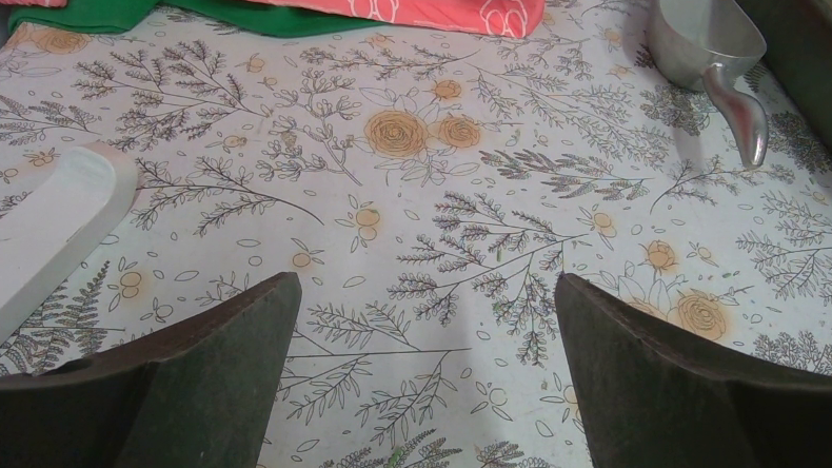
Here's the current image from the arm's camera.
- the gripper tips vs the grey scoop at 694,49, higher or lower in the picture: lower
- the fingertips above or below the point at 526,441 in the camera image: above
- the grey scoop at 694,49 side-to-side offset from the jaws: right 18.3 centimeters
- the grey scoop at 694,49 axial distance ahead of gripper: 21.5 centimeters
